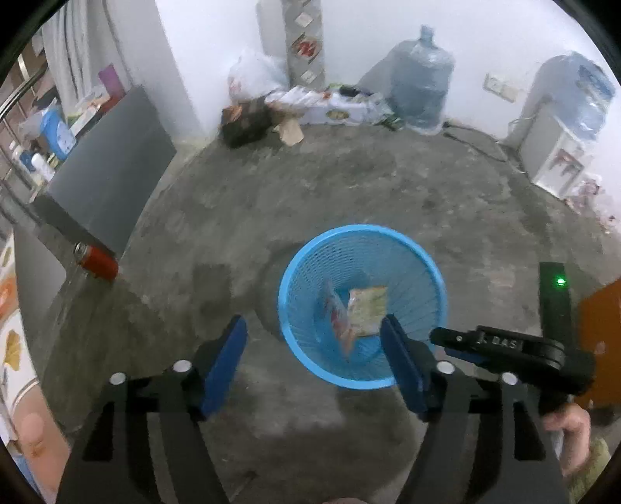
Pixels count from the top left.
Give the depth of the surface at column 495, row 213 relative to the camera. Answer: It's 61.3 centimeters away.
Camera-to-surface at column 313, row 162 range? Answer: Depth: 73.5 centimeters.
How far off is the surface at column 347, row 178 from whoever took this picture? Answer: Estimated at 69.1 centimeters.
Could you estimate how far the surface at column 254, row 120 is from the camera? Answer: It's 74.4 centimeters away.
